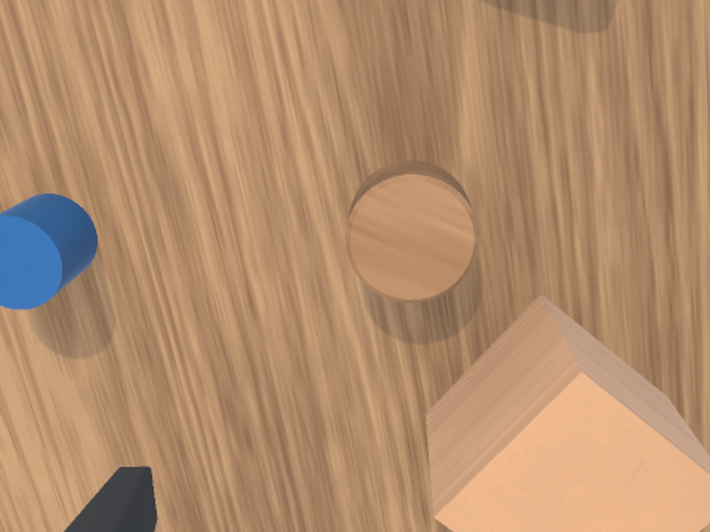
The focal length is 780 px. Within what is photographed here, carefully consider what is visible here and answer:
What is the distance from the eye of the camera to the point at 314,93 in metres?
0.213

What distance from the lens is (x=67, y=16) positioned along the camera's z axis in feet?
0.689

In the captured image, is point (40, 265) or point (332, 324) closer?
point (40, 265)

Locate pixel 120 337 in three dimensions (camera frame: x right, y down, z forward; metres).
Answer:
(-0.072, 0.022, 0.239)

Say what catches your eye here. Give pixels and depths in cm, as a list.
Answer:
- cylinder [411,232]: 20.1 cm
- block [565,441]: 18.4 cm

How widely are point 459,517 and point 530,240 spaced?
0.262 feet

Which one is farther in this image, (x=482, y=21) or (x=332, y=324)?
(x=332, y=324)

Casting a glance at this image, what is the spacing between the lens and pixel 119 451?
0.825 ft

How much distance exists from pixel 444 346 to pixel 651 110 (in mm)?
88

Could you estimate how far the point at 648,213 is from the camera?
0.719 ft

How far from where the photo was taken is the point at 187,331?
0.778 feet

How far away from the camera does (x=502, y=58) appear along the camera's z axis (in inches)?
8.18

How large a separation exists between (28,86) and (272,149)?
0.069 m

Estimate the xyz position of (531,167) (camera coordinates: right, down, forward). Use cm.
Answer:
(4.9, -2.7, 21.7)

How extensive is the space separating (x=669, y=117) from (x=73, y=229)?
0.165m

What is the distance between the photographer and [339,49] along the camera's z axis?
0.686ft

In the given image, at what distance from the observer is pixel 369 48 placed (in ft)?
0.685
